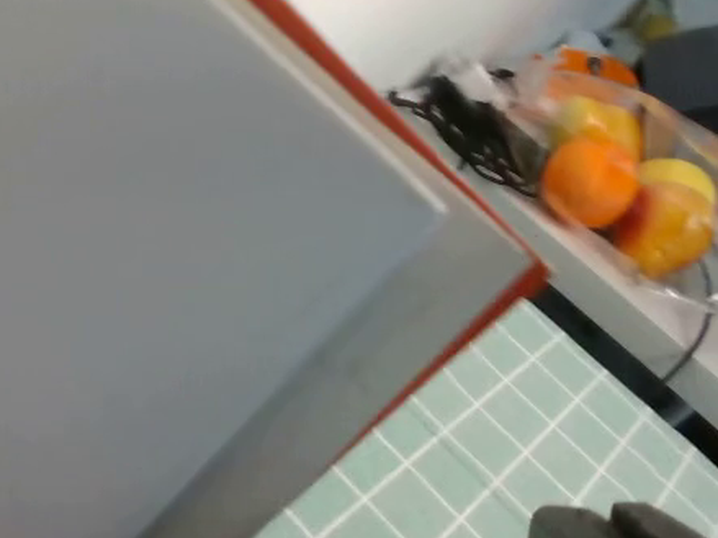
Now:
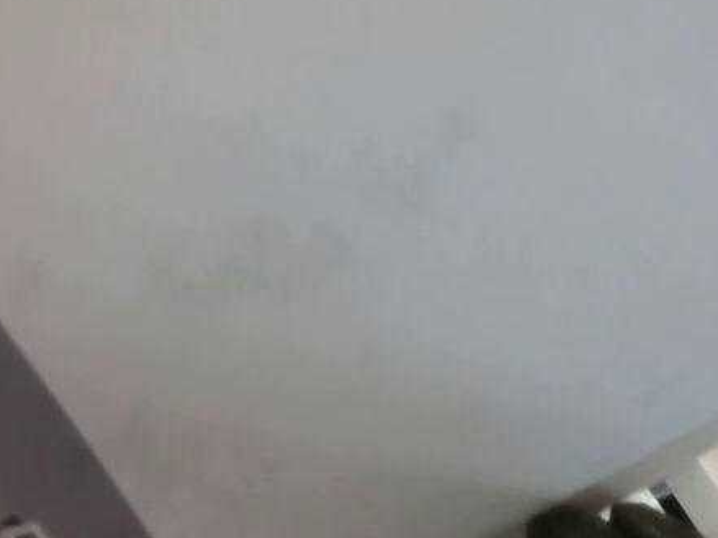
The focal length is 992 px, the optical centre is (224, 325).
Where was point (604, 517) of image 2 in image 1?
on the gripper
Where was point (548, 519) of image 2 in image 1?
on the gripper
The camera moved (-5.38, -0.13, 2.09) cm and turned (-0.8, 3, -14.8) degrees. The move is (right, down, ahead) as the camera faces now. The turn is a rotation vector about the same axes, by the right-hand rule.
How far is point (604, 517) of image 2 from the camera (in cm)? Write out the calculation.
In image 1: it moves with the camera, so can't triangulate
Estimated depth ≈ 11.0 cm
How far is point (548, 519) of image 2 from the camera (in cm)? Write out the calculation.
In image 1: it moves with the camera, so can't triangulate
Estimated depth ≈ 11.0 cm
